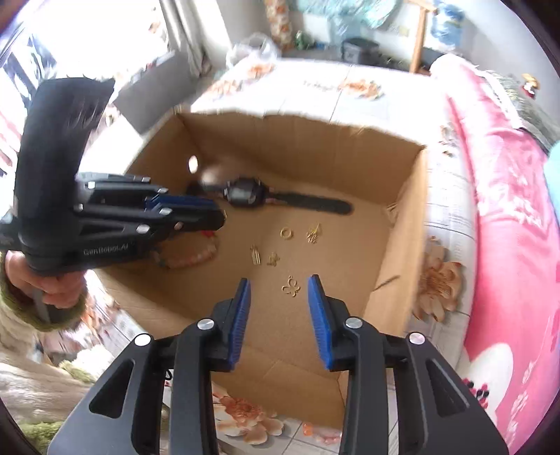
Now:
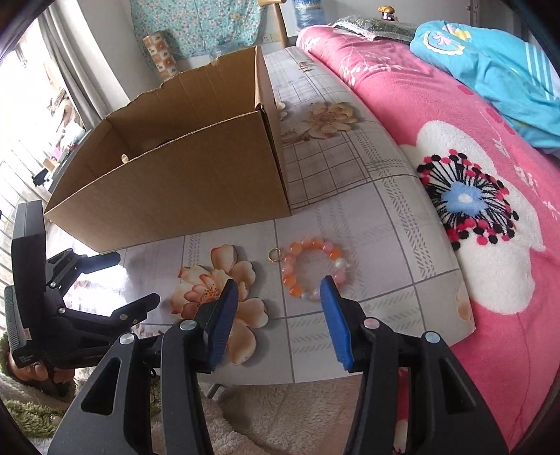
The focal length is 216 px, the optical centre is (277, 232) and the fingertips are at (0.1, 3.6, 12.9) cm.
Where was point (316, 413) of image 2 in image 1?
out of view
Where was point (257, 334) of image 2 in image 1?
[269, 436]
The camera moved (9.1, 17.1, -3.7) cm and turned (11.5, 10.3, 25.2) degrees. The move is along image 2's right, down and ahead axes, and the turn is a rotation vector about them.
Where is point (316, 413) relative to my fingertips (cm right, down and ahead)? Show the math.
Match in image 1: out of view, so can't triangulate
Depth ≈ 12.1 cm
Right of the camera ≈ 3.0 cm
Down from the camera ≈ 14.1 cm
From the fingertips = (right, down, depth) - fingertips = (3.0, 14.1, 12.1) - (0.1, 3.6, 12.9) = (2.9, 10.5, -0.8) cm
Would closing now pinch that exact spot? no
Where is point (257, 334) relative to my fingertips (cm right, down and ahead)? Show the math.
Match in image 1: (269, 436)
Lens distortion: too large to triangulate
Depth ≈ 15.6 cm
Right of the camera ≈ -1.6 cm
Down from the camera ≈ 8.0 cm
From the fingertips = (right, down, depth) - fingertips = (-1.6, 8.0, 15.6) - (0.1, 3.6, 12.9) = (-1.7, 4.4, 2.7) cm
Would closing now pinch that exact spot? no
